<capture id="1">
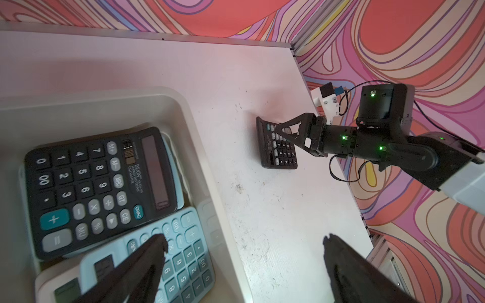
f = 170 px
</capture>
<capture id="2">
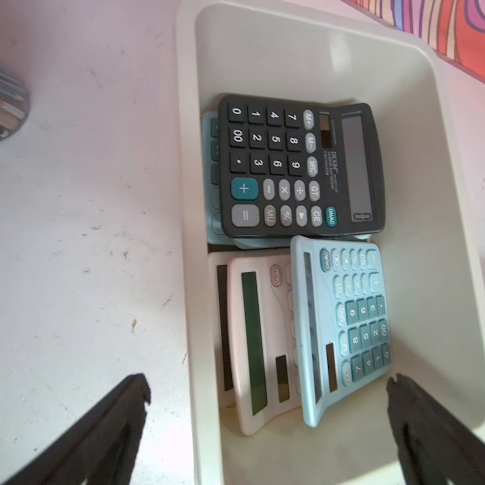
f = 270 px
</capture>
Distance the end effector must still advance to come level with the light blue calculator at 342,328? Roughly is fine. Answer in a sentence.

The approach-axis offset between the TCP and the light blue calculator at 342,328 is 0.11 m.

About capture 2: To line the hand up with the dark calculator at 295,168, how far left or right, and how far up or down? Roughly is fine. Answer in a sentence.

Lining the jaws up with the dark calculator at 295,168 requires a translation of 0.03 m right and 0.03 m up.

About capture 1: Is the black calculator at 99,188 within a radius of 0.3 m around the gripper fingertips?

Yep.

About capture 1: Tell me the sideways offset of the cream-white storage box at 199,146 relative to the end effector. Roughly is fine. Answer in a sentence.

Lining my fingers up with the cream-white storage box at 199,146 takes a sideways move of 0.06 m left.

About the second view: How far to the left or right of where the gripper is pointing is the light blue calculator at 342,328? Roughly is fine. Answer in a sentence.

For the fingers to line up with the light blue calculator at 342,328, the hand should shift 0.06 m right.

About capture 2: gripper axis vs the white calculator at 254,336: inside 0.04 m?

Nope.

